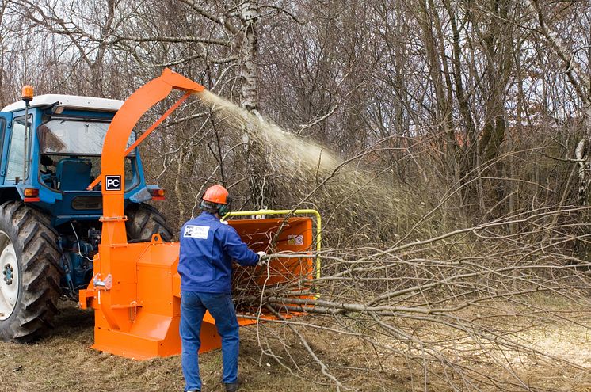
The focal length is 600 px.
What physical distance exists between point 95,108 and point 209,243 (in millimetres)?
2609

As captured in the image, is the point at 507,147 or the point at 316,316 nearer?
the point at 316,316

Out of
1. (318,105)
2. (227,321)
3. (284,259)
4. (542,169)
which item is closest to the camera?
(227,321)

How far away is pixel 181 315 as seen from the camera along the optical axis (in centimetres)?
463

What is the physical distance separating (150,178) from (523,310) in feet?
19.7

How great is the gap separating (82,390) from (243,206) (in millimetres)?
4067

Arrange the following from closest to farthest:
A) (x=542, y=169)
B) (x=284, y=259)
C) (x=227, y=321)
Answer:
(x=227, y=321), (x=284, y=259), (x=542, y=169)

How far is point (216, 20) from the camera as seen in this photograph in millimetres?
8062

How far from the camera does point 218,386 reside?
4539 millimetres

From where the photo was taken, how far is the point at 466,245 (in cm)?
616

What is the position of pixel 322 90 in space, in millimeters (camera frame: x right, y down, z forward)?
(526, -2087, 11984)

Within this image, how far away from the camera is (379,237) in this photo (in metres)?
7.50

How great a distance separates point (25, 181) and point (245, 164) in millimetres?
3098

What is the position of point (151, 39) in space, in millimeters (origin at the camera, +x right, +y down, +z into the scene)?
(-1987, -2168, 8359)

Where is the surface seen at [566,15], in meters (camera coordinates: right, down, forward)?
(4.14, -2.77, 9.27)

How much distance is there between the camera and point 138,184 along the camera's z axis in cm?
649

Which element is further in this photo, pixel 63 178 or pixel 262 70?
pixel 262 70

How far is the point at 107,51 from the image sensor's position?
34.1ft

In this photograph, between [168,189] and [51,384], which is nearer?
[51,384]

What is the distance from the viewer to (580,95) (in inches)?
338

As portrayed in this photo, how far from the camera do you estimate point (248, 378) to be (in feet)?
15.4

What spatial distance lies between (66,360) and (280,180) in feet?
11.6

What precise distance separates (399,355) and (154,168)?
6.90 metres
